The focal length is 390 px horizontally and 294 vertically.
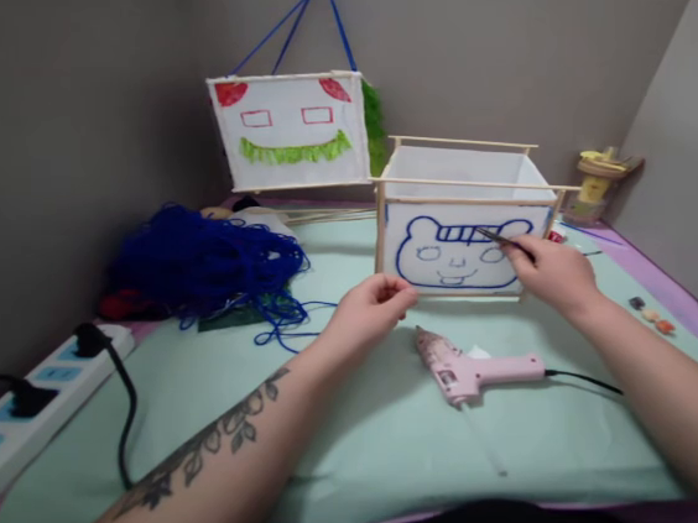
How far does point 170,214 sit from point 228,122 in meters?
0.174

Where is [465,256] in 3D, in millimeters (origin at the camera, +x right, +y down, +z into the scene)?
(142, -9, 465)

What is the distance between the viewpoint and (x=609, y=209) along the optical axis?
0.682 m

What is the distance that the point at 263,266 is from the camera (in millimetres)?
565

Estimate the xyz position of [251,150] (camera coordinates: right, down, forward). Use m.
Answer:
(-0.130, -0.202, 0.527)

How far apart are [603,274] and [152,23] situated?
33.19 inches

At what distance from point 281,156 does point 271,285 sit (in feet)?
0.752

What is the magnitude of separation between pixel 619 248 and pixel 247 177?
0.647m

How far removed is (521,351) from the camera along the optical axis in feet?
1.498

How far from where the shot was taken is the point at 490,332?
1.578 feet

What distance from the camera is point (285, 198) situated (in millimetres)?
818

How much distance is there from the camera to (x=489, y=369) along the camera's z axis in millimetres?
407

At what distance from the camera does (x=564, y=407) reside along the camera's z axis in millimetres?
390

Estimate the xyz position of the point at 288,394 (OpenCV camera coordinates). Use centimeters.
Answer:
(-4.2, 13.1, 34.4)

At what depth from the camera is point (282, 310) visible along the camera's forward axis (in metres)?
0.509

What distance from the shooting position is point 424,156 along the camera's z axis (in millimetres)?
558
